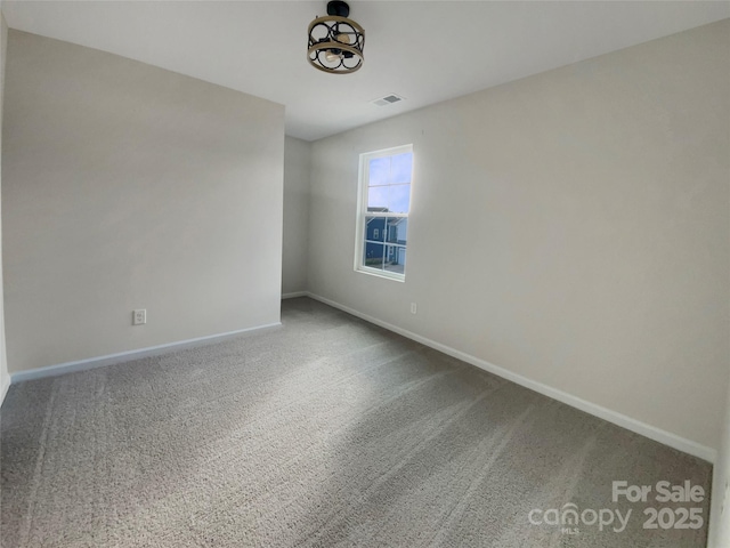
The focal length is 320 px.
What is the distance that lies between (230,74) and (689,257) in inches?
144

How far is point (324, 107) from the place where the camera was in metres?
3.59

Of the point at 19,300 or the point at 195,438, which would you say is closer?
the point at 195,438

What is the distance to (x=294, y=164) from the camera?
5070mm

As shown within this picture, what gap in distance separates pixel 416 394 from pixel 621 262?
1709 millimetres

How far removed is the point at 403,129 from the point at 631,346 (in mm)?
2911

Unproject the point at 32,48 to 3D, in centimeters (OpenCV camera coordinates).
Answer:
(-235, -159, 229)

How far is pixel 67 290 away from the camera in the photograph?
8.35ft

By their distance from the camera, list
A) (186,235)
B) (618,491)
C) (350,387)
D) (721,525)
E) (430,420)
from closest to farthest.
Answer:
(721,525), (618,491), (430,420), (350,387), (186,235)

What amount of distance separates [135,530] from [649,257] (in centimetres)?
310

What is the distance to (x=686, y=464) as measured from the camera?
6.15 feet

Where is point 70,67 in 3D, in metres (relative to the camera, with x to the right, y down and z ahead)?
(-2.21, -1.54, 2.42)

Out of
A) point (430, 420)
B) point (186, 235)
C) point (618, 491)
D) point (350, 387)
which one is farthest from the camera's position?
point (186, 235)

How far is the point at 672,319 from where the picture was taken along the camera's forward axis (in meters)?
2.01

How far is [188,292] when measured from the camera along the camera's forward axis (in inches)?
124

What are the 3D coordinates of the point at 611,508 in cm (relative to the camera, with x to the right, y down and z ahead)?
(120, 114, 157)

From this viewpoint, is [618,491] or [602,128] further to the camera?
[602,128]

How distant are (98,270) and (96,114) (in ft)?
4.02

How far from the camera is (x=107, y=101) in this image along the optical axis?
8.46 feet

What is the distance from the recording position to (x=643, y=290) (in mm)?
2109

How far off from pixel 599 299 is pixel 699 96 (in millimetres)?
1315

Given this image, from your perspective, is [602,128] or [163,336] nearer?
[602,128]

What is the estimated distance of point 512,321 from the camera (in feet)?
9.14
